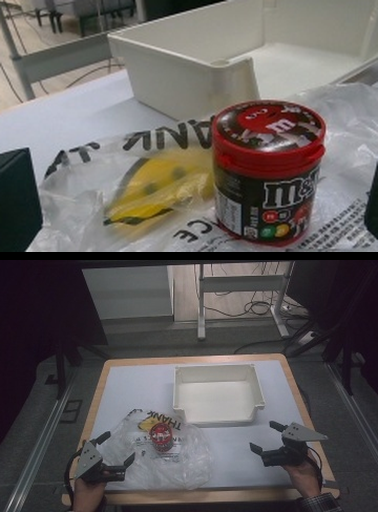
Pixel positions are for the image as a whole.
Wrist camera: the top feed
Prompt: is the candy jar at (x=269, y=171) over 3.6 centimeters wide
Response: yes

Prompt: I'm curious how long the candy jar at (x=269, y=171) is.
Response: about 9.0 centimeters

